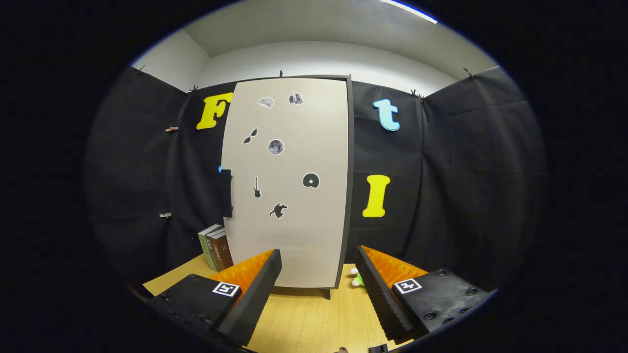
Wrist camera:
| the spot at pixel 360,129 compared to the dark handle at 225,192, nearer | the dark handle at 225,192 |
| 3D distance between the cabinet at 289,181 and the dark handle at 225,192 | 180 millimeters |
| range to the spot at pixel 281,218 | 407 millimeters |
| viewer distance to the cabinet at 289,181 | 406 millimeters |
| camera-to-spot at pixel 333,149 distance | 416 millimeters |
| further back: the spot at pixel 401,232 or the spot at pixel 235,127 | the spot at pixel 401,232 |
